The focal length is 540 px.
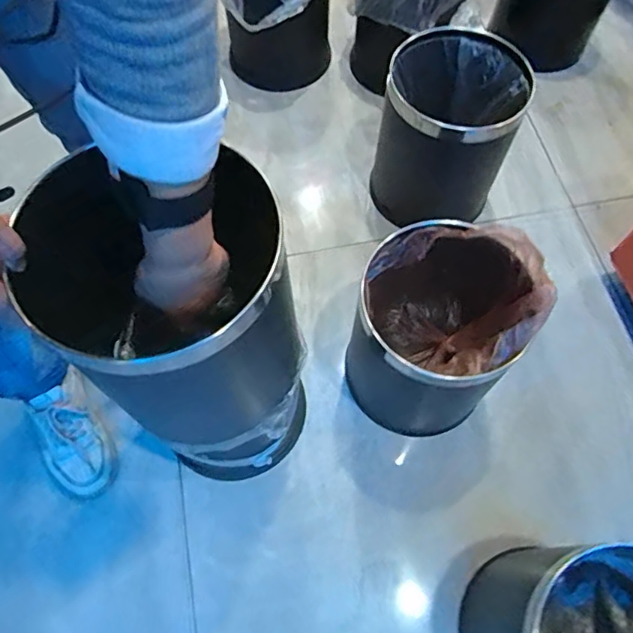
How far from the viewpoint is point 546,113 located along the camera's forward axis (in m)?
1.165

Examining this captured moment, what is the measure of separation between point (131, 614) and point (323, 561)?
276 mm

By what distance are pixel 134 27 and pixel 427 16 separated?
2.871 ft

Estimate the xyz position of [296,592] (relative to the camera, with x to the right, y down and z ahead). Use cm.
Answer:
(-2.8, 39.1, 76.3)

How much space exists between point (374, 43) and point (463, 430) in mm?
811

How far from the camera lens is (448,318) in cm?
84.4

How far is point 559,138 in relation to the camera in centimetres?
113.7

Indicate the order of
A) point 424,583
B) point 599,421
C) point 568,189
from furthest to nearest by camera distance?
1. point 568,189
2. point 599,421
3. point 424,583

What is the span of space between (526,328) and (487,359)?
58 mm

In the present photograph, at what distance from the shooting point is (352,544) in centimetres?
78.5

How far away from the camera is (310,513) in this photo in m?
0.803

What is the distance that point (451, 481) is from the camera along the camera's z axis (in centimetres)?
82.3

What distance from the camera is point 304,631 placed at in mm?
743

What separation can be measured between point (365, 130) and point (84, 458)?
0.802m

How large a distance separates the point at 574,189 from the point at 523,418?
50.3 cm

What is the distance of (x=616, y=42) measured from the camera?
1288 millimetres

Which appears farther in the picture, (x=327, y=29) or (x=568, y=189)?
(x=327, y=29)

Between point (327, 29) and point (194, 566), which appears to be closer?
point (194, 566)

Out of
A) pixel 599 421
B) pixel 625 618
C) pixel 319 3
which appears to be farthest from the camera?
pixel 319 3

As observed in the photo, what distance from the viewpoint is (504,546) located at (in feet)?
2.529

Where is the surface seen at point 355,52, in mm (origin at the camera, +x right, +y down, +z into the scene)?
(85, -581, 1185)

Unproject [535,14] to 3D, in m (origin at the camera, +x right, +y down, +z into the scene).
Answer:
(0.539, -0.744, 1.328)

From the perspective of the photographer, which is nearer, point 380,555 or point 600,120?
point 380,555
